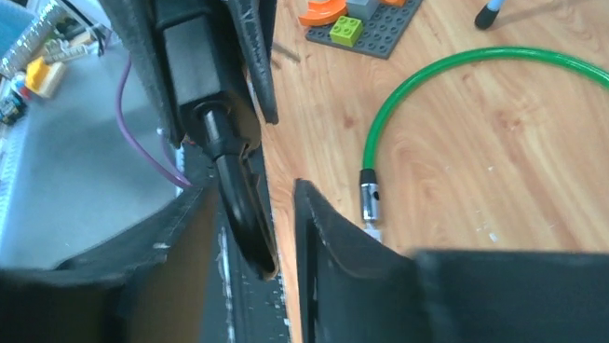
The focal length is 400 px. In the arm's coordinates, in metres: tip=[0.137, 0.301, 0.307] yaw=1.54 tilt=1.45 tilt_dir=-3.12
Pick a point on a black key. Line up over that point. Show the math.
Black key: at (240, 185)
Spot straight below the gripper: (250, 188)
Gap right in the picture ≈ 0.011 m, ignoring height (the point only appears left of the landing spot because of the viewpoint)
Gap up in the picture ≈ -0.015 m
Picture right, in the arm's axes = (cos(yaw), sin(yaw)) = (cos(1.54), sin(1.54)) = (0.031, 1.000)
Picture up, in the arm's axes = (-sin(yaw), cos(yaw)) = (-1.000, 0.031)
Move = gap right · picture right + gap up · picture up = 0.011 · (0.031, 1.000) + (-0.015) · (-1.000, 0.031) = (0.015, 0.011) m
Target = tip + move = (0.137, 0.301) + (0.015, 0.011) = (0.152, 0.312) m
Distance to move = √(0.015² + 0.011²) = 0.019 m
Lined up already (within 0.02 m)? 0.019 < 0.02, so yes
